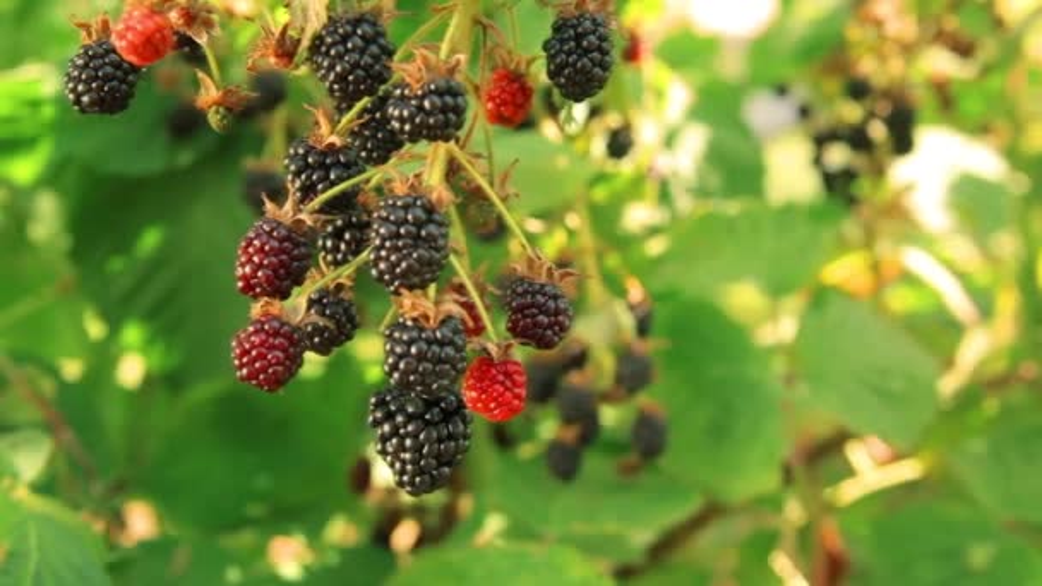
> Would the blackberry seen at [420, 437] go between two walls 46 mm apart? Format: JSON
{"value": true}
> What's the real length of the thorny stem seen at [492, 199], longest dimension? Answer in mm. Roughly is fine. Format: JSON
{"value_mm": 29}
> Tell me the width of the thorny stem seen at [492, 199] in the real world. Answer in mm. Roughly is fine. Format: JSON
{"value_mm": 2}
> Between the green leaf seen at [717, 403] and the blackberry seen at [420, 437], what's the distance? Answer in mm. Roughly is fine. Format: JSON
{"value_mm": 218}
